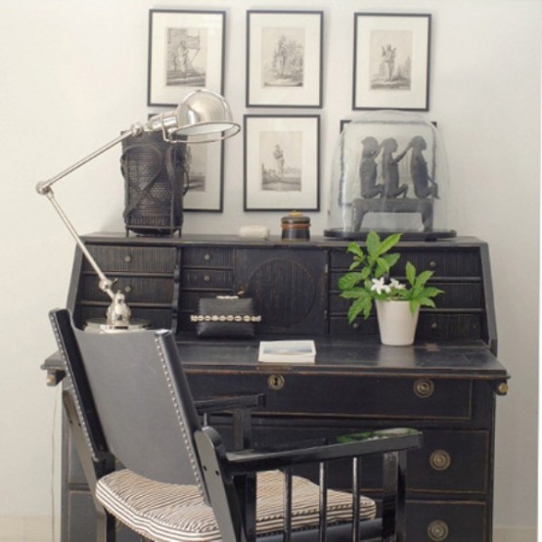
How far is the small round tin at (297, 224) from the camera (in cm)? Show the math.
Opposite edges: (280, 225), (310, 225)
Real size ≈ 10.4 cm
Size in the image = 310 − 280 = 30 px
Focal length ≈ 1100 px
Depth = focal length × real size / size in the image = 1100 × 10.4 / 30 = 381.3 cm
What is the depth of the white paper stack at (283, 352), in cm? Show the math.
Opposite edges: (258, 352), (316, 352)
Real size ≈ 17.5 cm
Size in the image = 316 − 258 = 58 px
Depth = focal length × real size / size in the image = 1100 × 17.5 / 58 = 331.9 cm
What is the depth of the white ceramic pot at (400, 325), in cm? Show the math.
Opposite edges: (397, 300), (397, 346)
Real size ≈ 14.9 cm
Size in the image = 346 − 300 = 46 px
Depth = focal length × real size / size in the image = 1100 × 14.9 / 46 = 356.3 cm
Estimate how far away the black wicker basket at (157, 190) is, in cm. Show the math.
Opposite edges: (153, 132), (155, 235)
Real size ≈ 36.3 cm
Size in the image = √((155 − 153)² + (235 − 132)²) = 103 px
Depth = focal length × real size / size in the image = 1100 × 36.3 / 103 = 387.7 cm
